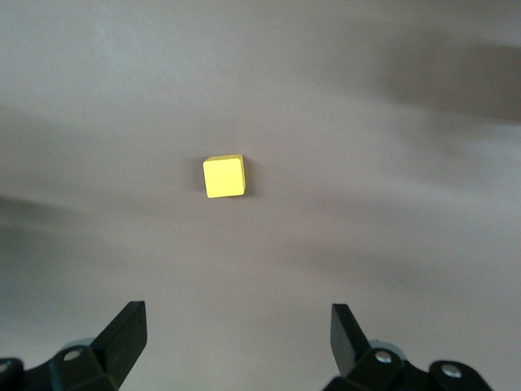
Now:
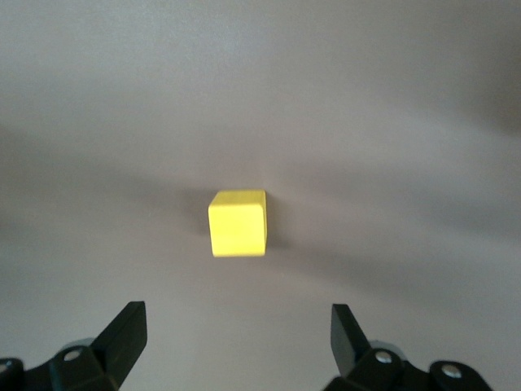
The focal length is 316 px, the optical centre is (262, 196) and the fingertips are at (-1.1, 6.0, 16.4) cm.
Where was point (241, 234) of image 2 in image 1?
[227, 181]
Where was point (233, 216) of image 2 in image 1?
[220, 167]
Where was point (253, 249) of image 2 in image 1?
[236, 192]
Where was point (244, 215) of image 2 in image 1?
[228, 166]
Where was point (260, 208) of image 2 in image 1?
[239, 161]
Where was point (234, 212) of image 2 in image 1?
[221, 164]
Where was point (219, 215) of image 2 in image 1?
[211, 167]
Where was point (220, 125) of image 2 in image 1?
[207, 109]
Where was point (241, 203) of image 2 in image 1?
[225, 158]
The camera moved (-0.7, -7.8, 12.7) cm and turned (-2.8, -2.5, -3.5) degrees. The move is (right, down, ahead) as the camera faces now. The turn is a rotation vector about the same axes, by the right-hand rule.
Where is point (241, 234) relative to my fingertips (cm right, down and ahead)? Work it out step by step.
Same point in image 1: (227, 181)
Lens distortion: small
Corrected for the turn = (227, 181) rotated by (2.8, 2.5, 3.5) degrees = (242, 164)
Parallax in y = 164 − 234 = -70 px
Pixels from centre = 164 − 196 = -32 px
Depth = (focal length × move down − pixels from centre × move ahead) / parallax = (316 × (-7.8) − (-32) × 12.7) / (-70) = (-2464.8 − (-406.4)) / (-70) = -2058.4 / (-70) = 29.4 cm
Right of the camera = (x − centre x) × depth / focal length = (241 − 262) × 29.4 / 316 = -2.0 cm
Down from the camera = (y − centre y) × depth / focal length = (234 − 196) × 29.4 / 316 = 3.5 cm
Offset = (right, down, depth) − fingertips = (-2.0, 3.5, 29.4) − (-1.1, 6.0, 16.4) = (-0.9, -2.5, 13.0) cm
If I closed now, would that point be between the fingertips? no
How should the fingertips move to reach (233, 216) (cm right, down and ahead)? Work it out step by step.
Same point in image 1: (220, 167)
Lens distortion: small
Corrected for the turn = (220, 167) rotated by (2.8, 2.5, 3.5) degrees = (236, 149)
Parallax in y = 149 − 216 = -67 px
Pixels from centre = 149 − 196 = -47 px
Depth = (focal length × move down − pixels from centre × move ahead) / parallax = (316 × (-7.8) − (-47) × 12.7) / (-67) = (-2464.8 − (-596.9)) / (-67) = -1867.9 / (-67) = 27.9 cm
Right of the camera = (x − centre x) × depth / focal length = (233 − 262) × 27.9 / 316 = -2.6 cm
Down from the camera = (y − centre y) × depth / focal length = (216 − 196) × 27.9 / 316 = 1.8 cm
Offset = (right, down, depth) − fingertips = (-2.6, 1.8, 27.9) − (-1.1, 6.0, 16.4) = (-1.5, -4.2, 11.5) cm
If I closed now, would that point be between the fingertips? no
